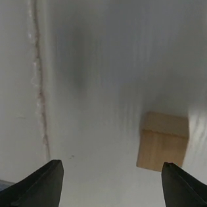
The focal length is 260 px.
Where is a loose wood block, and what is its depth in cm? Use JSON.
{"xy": [162, 141], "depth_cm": 15.9}
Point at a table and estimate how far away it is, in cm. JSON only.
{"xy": [96, 71], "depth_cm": 17.7}
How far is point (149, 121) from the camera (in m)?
0.17
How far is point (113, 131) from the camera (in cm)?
19.5
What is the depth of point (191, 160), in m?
0.19
